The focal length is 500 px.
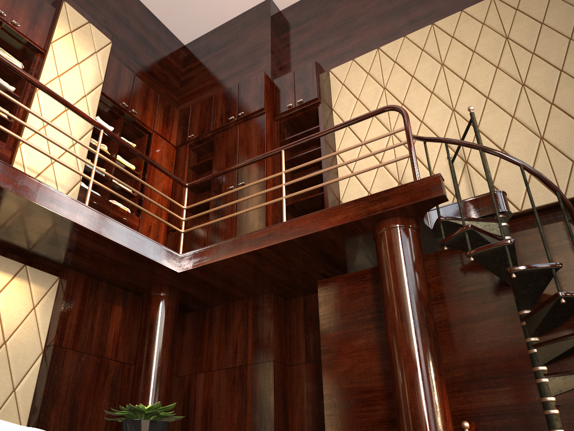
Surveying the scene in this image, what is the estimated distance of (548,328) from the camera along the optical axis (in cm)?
287

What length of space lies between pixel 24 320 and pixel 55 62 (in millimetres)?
2357

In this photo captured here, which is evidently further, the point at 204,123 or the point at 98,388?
the point at 204,123

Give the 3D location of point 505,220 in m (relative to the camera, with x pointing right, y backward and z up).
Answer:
(1.46, -3.32, -0.04)

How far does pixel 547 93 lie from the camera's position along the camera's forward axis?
4.16 metres

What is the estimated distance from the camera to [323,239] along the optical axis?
3.60m

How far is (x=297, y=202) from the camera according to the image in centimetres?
482

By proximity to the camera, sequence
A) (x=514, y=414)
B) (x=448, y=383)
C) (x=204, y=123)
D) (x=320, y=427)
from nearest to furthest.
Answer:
(x=514, y=414), (x=448, y=383), (x=320, y=427), (x=204, y=123)

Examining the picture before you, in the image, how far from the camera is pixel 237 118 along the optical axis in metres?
5.45

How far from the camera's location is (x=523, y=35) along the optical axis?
4.52 metres

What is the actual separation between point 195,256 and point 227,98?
91.9 inches

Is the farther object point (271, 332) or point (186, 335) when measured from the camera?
point (186, 335)

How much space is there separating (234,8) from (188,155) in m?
2.38

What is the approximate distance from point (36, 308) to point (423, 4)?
4790mm

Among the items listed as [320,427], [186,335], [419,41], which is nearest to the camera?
[320,427]

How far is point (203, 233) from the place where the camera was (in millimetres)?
5009

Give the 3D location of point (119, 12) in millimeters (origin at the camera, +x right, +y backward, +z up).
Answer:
(-2070, -6128, 2498)

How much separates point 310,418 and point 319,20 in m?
4.64

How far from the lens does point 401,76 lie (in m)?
5.09

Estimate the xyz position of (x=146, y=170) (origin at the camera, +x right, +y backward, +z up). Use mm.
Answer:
(-1615, -5694, 517)

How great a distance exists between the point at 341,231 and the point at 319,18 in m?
3.77

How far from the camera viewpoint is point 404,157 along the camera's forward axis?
343 centimetres

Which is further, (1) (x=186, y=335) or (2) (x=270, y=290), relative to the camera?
(1) (x=186, y=335)
